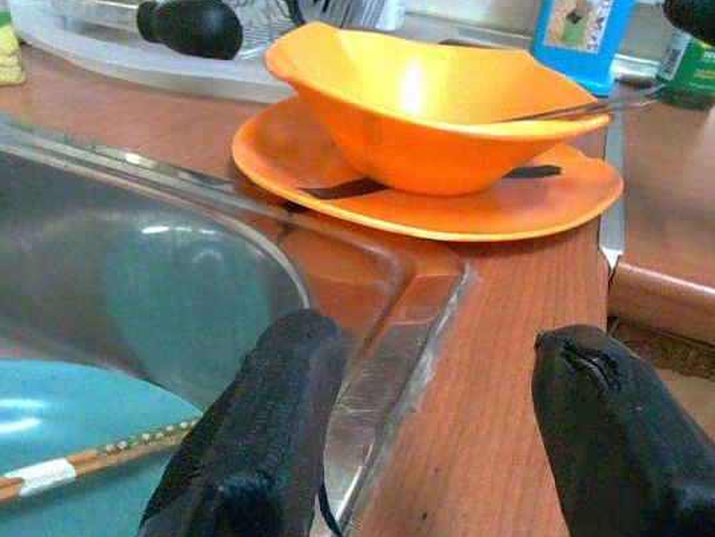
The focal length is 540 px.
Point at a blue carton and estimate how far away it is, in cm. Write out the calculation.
Pixel: (586, 27)
Opposite edges: (541, 13), (622, 36)
Apparent size = √((622 - 541)² + (36 - 13)²) = 84 px
True size ≈ 8.9 cm
Distance from the camera = focal length · true size / apparent size = 540 · 8.9 / 84 = 57.2 cm
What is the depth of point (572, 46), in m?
0.588
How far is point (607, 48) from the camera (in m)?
0.577
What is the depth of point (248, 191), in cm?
27.4
